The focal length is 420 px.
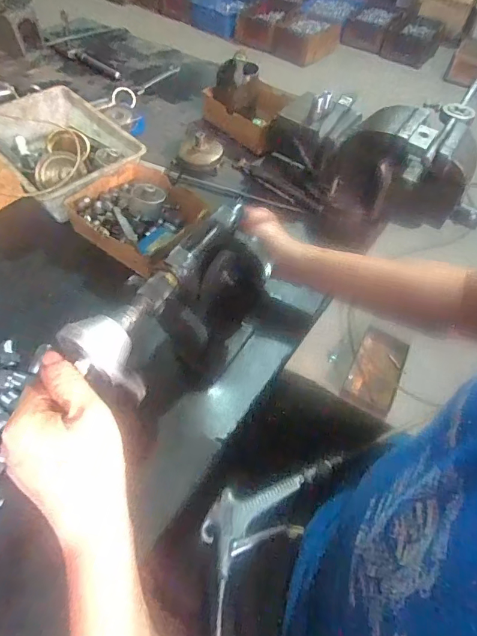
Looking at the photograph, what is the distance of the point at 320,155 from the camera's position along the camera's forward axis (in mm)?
621

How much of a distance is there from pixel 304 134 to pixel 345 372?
765 millimetres

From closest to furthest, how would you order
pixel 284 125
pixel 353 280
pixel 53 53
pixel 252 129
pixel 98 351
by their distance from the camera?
pixel 98 351 → pixel 353 280 → pixel 284 125 → pixel 252 129 → pixel 53 53

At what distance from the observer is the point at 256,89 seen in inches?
28.91

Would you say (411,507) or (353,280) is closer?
(411,507)

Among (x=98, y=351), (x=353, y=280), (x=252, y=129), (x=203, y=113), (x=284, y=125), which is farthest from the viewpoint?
(x=203, y=113)

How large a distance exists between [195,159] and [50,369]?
49.3cm

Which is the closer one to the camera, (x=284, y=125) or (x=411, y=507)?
(x=411, y=507)

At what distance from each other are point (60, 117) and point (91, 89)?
0.508 feet

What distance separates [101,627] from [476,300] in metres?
0.427

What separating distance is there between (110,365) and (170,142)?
0.565m

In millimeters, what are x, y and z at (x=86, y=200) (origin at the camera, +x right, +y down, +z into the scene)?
(-209, -169, 565)

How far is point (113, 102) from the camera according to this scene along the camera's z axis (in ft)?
2.429

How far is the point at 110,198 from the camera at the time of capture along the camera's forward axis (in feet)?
1.967

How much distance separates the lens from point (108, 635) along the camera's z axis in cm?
26.1

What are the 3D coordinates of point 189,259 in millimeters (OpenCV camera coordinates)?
(-42, -55, 356)

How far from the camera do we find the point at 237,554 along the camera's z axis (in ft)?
1.696

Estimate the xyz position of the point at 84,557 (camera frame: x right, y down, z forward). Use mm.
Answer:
(-87, 130, 269)

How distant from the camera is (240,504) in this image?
546 mm

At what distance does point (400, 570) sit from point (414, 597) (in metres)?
0.032

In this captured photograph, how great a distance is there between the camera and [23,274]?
21.57 inches

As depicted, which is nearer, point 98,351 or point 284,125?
point 98,351

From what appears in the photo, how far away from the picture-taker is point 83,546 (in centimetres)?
27.0
